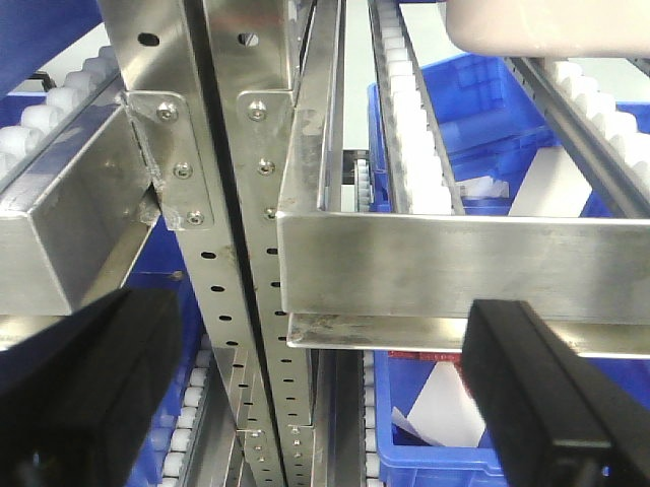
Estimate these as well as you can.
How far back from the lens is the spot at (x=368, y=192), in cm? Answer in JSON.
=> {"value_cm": 138.2}
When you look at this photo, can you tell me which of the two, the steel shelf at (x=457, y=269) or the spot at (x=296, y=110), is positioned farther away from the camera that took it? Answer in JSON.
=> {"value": "spot at (x=296, y=110)"}
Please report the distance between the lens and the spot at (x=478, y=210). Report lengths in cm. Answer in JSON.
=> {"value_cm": 97.8}
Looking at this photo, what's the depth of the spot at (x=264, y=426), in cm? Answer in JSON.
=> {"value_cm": 74.7}
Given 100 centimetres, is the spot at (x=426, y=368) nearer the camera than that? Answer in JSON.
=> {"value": true}
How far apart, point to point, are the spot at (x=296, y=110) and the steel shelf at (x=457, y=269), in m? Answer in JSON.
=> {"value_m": 0.149}
